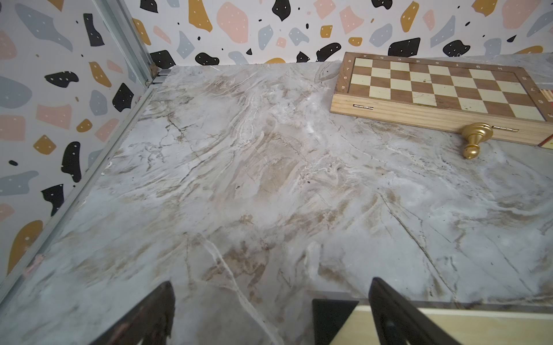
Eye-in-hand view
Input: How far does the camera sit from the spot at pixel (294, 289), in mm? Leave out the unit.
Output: 153
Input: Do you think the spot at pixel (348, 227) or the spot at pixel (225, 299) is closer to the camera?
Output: spot at pixel (225, 299)
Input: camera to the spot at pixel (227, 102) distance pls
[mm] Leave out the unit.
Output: 303
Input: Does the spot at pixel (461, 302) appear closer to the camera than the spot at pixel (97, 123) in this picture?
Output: yes
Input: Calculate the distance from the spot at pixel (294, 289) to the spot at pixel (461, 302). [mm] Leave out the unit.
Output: 123
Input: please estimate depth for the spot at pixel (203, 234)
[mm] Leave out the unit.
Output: 182
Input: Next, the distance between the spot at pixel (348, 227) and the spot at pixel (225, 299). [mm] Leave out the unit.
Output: 119
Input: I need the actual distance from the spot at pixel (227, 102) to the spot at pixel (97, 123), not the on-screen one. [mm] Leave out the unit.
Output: 217
